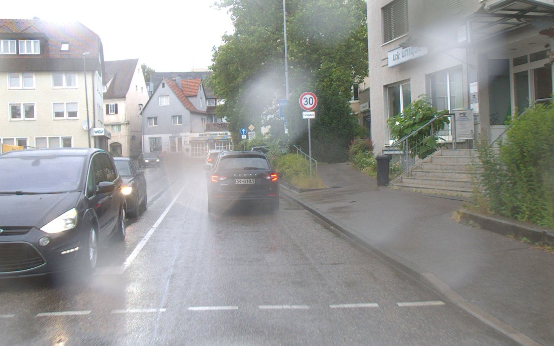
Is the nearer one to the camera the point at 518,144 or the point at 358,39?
the point at 518,144

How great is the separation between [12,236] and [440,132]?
14270 mm

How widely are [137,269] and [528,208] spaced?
20.1ft

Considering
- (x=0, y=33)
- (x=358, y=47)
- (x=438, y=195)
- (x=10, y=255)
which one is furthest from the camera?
(x=0, y=33)

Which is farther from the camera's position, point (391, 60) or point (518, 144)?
point (391, 60)

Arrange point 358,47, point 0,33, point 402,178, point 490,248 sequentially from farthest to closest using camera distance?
point 0,33 > point 358,47 > point 402,178 > point 490,248

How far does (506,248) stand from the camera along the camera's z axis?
8174 mm

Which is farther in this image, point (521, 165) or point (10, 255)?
point (521, 165)

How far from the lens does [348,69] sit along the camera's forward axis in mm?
37091

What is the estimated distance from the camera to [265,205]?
13.3 m

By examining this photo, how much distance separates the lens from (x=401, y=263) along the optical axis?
7705 mm

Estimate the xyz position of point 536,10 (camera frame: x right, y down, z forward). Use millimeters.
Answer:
(6121, -3652, 13553)

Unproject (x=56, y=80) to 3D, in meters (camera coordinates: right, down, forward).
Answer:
(-22.18, -8.89, 57.61)

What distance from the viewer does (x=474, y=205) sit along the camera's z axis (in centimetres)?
1108

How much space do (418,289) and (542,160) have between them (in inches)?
159

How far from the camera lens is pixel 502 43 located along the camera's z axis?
16.5 meters

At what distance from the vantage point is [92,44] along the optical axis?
55.5 m

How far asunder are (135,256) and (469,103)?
12911 millimetres

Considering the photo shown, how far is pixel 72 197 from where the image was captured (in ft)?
24.0

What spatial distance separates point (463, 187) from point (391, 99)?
1091cm

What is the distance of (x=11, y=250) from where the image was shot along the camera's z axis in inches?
255

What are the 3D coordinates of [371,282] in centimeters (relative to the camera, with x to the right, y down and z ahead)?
(114, 126, 698)

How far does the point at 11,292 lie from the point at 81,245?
0.87 m
